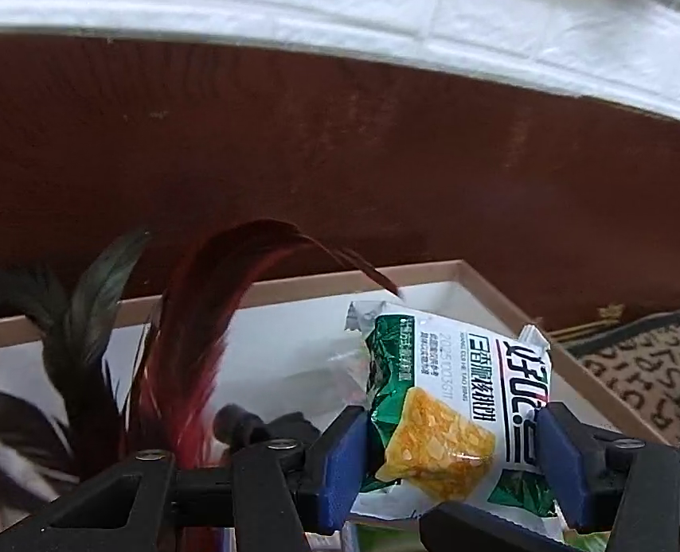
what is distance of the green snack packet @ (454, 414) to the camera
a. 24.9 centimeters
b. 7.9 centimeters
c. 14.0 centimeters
c.
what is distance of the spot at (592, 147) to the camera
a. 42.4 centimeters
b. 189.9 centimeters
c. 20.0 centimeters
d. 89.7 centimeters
a.
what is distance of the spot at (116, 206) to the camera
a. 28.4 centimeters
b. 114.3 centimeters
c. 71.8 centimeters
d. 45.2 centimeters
a.
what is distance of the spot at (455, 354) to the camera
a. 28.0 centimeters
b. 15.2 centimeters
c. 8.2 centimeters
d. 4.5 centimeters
b.
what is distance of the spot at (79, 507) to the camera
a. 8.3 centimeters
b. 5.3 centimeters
a.
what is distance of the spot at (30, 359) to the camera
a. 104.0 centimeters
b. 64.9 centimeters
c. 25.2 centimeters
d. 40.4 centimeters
c.
